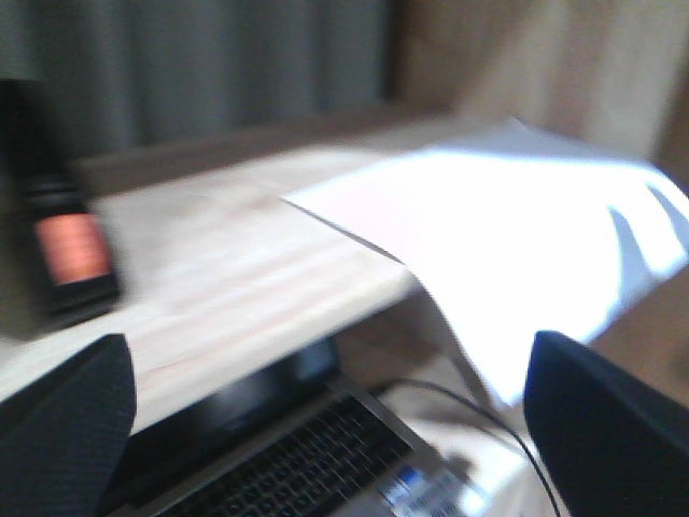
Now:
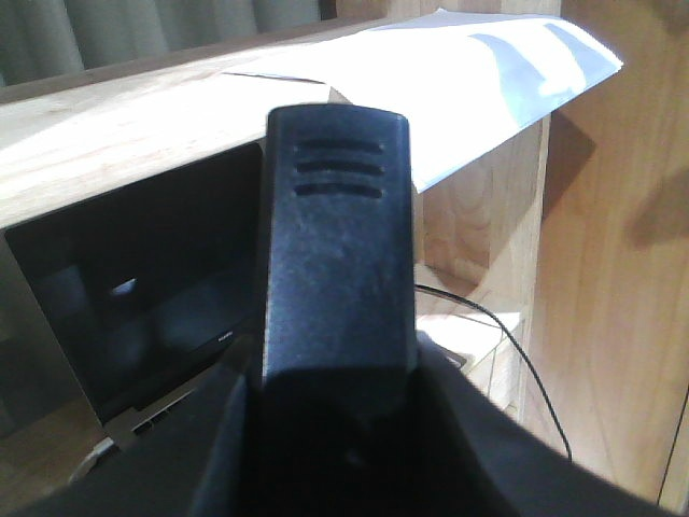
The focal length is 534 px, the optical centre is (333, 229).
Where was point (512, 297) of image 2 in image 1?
hidden
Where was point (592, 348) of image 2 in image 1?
hidden
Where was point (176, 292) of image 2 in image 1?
hidden
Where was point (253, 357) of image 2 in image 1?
on the gripper
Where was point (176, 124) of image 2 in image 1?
[239, 324]
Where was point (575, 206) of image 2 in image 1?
[619, 327]
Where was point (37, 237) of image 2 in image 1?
hidden
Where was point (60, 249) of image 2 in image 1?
hidden
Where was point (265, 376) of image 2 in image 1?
moved
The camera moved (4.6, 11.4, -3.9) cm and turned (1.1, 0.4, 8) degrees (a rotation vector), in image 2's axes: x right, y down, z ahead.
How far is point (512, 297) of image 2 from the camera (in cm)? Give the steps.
Same point in image 1: hidden, so can't triangulate
Depth by eye: about 68.6 cm
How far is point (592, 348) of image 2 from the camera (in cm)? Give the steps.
Same point in image 1: hidden, so can't triangulate
Depth by eye: about 76.7 cm
